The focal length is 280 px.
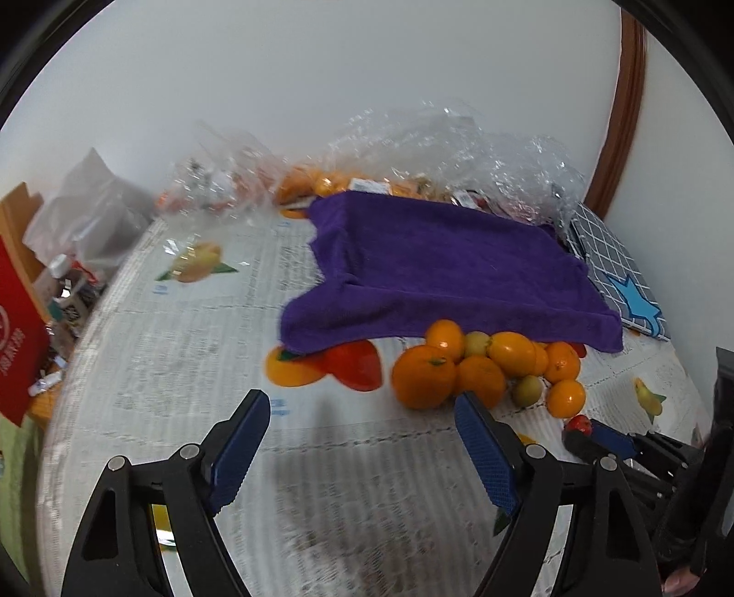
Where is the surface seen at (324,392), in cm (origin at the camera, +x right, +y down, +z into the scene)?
(-2.5, 4.8, 17.9)

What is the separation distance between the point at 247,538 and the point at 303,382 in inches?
4.23

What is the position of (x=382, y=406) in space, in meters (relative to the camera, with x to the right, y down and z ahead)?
(0.013, 0.057, 0.178)

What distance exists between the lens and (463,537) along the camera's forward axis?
117 millimetres

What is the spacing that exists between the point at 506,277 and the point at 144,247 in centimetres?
44.9

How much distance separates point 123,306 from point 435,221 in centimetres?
38.8

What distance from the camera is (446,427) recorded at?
0.17m

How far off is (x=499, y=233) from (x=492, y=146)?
171 millimetres

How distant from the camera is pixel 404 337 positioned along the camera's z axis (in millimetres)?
225

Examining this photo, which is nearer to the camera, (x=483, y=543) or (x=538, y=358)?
(x=483, y=543)

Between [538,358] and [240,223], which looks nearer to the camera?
[538,358]

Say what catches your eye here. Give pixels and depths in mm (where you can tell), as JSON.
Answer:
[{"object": "red paper bag", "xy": [14, 329]}, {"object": "oranges", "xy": [424, 376], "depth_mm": 164}, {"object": "red fruit", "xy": [578, 422], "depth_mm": 161}]

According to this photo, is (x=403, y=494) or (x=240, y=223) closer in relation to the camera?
(x=403, y=494)

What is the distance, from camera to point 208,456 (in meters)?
0.07

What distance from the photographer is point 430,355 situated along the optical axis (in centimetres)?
17.1

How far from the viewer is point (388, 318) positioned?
214 mm

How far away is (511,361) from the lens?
17.9cm

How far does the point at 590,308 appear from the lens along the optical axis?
272mm
